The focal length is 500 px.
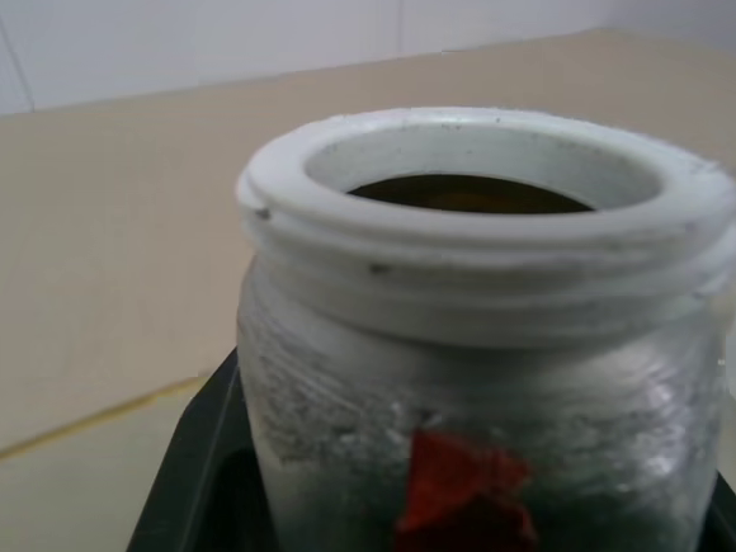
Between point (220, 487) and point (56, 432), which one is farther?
point (56, 432)

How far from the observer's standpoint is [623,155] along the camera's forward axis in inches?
2.68

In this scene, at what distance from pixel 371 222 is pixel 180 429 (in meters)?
0.04

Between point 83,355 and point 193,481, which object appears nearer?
point 193,481

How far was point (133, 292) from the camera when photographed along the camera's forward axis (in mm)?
218

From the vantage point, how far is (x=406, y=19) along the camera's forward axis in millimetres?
531

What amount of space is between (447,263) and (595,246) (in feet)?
0.06

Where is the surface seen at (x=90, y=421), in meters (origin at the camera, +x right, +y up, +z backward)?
(-0.093, -0.049, -0.165)

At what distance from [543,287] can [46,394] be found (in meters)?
0.18

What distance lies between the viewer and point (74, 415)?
16.6 centimetres

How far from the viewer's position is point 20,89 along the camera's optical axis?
40.9 centimetres

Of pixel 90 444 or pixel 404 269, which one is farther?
pixel 90 444

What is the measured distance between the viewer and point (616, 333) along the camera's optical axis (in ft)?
0.22

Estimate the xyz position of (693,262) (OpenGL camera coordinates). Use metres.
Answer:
(0.050, 0.002, -0.077)

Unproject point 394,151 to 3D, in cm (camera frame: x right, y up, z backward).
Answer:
(0.4, 1.7, -6.8)

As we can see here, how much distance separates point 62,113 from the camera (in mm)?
420

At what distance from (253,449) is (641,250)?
0.186 feet

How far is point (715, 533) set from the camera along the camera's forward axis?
6.3cm

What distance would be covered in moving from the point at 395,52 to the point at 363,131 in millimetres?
525

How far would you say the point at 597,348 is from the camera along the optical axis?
0.07 meters

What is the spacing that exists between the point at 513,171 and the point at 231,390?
49mm
